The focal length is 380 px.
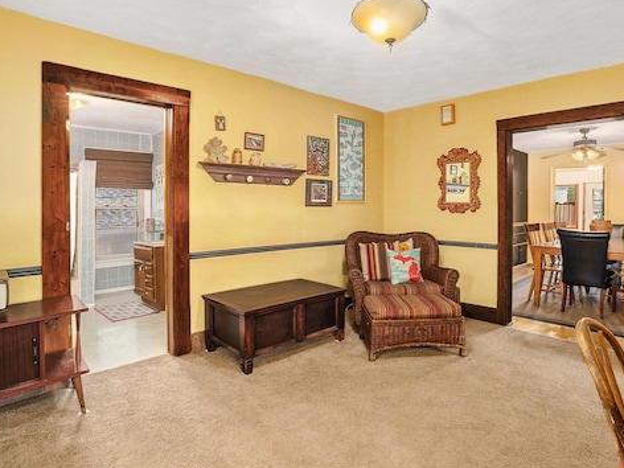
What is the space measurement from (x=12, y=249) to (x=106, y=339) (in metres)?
1.51

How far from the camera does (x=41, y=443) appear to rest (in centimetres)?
220

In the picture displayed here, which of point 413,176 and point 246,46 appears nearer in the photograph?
point 246,46

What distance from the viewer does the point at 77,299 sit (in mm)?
2744

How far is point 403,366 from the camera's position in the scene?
300cm

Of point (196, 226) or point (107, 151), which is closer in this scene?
point (196, 226)

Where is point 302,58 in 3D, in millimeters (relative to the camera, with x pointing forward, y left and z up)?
(3194, 77, 1498)

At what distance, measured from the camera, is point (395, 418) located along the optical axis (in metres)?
2.31

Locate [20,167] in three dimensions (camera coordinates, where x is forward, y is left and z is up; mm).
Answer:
(2601, 1877, 440)

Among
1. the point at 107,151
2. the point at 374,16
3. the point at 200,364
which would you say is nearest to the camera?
the point at 374,16

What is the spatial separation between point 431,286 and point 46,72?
3.47 m

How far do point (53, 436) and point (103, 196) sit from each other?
433 centimetres

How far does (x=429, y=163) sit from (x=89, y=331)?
412 cm

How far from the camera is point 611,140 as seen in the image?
6.08 meters

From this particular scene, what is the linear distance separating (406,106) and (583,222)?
5.49 m

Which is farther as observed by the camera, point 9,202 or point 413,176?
point 413,176

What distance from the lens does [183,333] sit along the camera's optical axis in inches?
131

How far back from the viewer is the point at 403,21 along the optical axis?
197cm

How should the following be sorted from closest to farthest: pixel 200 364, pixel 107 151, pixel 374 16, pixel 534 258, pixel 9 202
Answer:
pixel 374 16
pixel 9 202
pixel 200 364
pixel 534 258
pixel 107 151

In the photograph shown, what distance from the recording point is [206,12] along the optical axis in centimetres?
247

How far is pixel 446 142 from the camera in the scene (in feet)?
14.2

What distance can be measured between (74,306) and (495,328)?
12.0 feet

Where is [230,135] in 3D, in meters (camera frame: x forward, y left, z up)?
(3.54, 0.74, 0.92)
